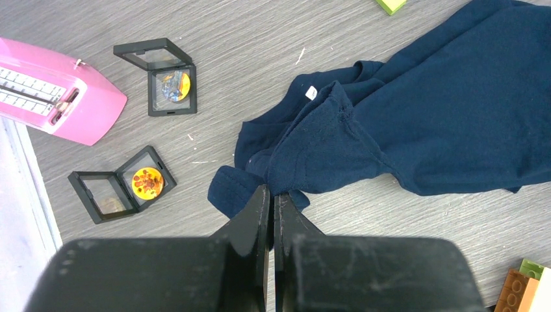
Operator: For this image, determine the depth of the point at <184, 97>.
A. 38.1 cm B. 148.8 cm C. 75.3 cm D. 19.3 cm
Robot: A
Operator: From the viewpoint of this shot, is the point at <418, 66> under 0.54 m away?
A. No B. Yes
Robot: B
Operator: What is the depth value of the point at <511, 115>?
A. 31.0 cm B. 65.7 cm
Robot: A
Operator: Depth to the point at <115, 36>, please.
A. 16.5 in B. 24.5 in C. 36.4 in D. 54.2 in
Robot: A
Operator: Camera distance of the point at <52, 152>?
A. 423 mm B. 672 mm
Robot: A
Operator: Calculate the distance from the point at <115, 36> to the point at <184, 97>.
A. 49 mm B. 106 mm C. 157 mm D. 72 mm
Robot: C
